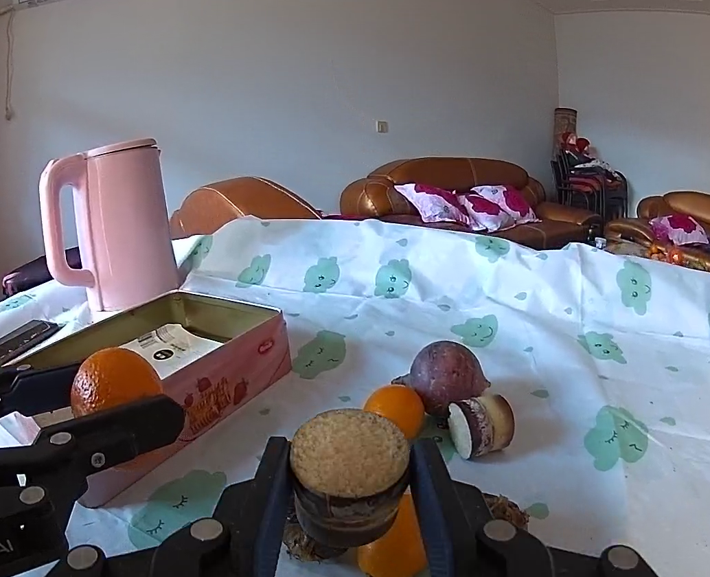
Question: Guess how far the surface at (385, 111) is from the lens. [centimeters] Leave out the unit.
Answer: 300.5

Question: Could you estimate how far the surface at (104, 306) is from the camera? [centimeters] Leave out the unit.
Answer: 48.2

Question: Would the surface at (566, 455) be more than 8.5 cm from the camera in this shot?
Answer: yes

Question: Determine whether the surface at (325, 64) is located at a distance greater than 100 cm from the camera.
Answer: yes

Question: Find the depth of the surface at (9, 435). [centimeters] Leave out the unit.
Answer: 22.6

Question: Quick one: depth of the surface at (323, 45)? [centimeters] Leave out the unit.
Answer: 260.3

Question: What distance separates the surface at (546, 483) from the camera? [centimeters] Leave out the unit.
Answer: 19.5

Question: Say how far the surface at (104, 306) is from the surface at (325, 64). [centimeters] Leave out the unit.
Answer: 269.6

